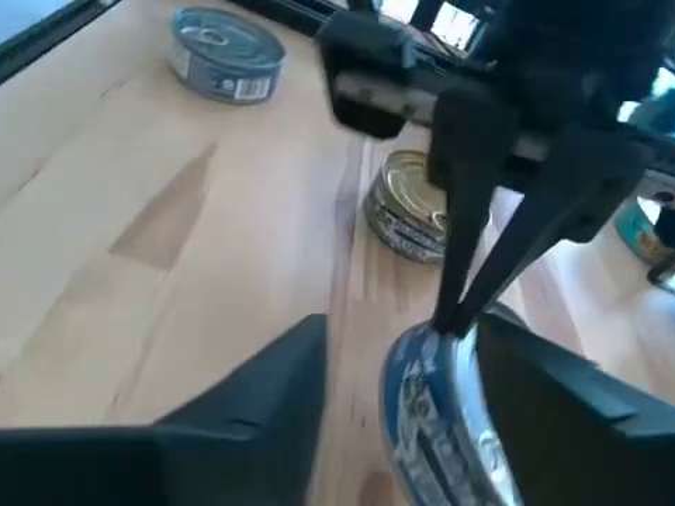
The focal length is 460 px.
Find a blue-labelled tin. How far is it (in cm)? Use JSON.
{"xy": [225, 55], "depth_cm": 33.1}
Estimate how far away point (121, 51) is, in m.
0.338
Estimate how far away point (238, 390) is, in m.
0.068
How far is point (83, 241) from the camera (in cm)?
22.0
